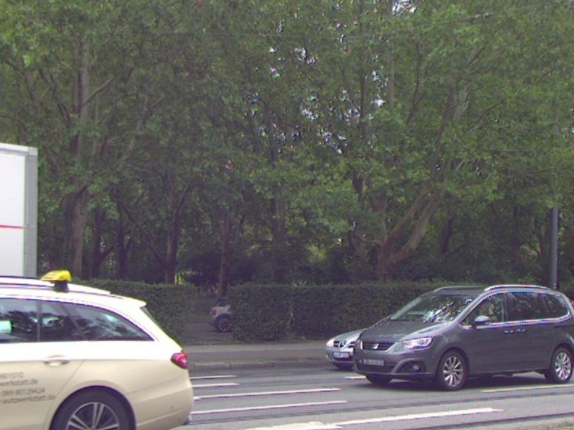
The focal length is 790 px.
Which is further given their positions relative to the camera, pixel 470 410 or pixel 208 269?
pixel 208 269

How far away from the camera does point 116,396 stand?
249 inches

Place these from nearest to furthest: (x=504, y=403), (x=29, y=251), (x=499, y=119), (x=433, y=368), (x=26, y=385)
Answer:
1. (x=26, y=385)
2. (x=504, y=403)
3. (x=29, y=251)
4. (x=433, y=368)
5. (x=499, y=119)

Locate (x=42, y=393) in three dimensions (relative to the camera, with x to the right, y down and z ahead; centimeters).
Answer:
(-190, 133, 589)

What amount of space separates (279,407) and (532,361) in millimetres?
6933

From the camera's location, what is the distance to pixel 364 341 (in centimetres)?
1324

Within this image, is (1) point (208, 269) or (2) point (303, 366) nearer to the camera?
(2) point (303, 366)

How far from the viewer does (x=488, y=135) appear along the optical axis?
33.3m

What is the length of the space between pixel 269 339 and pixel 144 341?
1543 cm

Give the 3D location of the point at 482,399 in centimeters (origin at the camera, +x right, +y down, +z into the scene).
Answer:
(260, 241, 1088)

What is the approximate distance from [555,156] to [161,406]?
2368 cm

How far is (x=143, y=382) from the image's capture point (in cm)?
650

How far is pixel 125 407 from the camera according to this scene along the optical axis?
636 cm

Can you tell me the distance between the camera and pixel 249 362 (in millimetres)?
16795

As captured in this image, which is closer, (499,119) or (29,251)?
(29,251)

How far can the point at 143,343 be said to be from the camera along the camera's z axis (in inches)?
260

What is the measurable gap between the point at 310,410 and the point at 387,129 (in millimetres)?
17148

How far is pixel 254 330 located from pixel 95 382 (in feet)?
57.3

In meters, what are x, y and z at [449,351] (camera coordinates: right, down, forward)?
(2.61, 2.16, 13.12)

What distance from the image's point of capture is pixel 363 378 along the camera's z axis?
1355 cm

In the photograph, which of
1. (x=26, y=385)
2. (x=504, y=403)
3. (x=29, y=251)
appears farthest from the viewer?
(x=29, y=251)

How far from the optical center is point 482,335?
1362cm

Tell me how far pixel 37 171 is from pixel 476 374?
8519 mm
